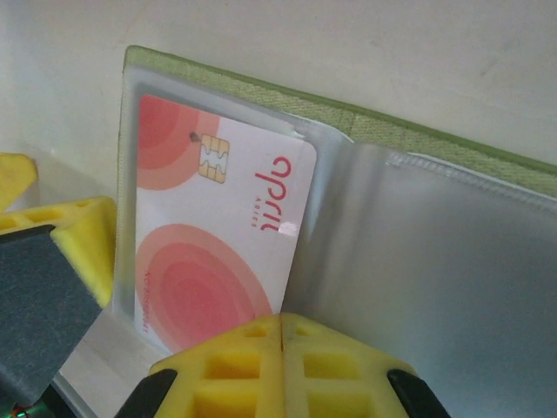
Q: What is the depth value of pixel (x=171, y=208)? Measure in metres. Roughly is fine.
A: 0.11 m.
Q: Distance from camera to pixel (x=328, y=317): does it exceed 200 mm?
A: No.
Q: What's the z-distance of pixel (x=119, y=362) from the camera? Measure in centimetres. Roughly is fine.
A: 19 cm.
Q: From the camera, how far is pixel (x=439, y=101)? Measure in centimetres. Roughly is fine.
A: 7 cm.
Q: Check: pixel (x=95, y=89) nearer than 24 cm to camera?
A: Yes.
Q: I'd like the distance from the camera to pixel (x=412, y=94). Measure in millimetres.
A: 74 mm.
